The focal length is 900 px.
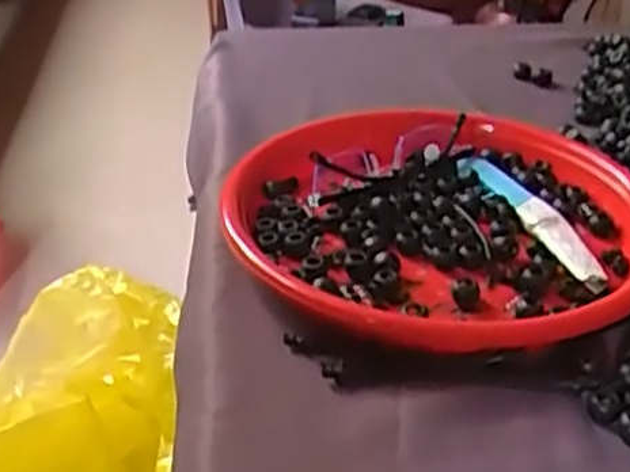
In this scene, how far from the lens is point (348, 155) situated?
611mm

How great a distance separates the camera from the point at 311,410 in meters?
0.43

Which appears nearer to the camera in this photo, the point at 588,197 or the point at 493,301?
the point at 493,301

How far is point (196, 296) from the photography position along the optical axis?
0.52m

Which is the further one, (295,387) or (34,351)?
(34,351)

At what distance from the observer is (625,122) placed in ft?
2.29

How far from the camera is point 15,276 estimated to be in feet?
5.02

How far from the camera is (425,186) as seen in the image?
594mm

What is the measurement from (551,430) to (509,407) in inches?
0.88

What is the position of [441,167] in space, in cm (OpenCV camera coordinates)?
(8.7, -4.7, 62.2)

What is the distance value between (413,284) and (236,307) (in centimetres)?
10.1

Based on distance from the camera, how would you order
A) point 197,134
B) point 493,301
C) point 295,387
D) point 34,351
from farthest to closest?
point 197,134 > point 34,351 > point 493,301 > point 295,387

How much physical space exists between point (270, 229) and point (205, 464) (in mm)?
176

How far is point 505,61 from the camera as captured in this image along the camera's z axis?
35.63 inches

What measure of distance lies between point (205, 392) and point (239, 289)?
0.270 feet

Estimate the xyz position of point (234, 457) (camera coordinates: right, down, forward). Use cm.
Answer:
(-3.6, 10.0, 40.5)

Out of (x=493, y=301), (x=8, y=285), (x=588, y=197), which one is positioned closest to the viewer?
(x=493, y=301)

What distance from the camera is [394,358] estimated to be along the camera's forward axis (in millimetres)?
455

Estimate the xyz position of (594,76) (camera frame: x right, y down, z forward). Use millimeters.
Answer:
(245, -140, 803)

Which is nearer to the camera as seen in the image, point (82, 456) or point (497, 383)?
point (497, 383)

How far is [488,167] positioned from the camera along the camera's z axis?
2.047 ft

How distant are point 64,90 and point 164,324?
201.8 centimetres

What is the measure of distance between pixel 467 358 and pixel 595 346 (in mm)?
64
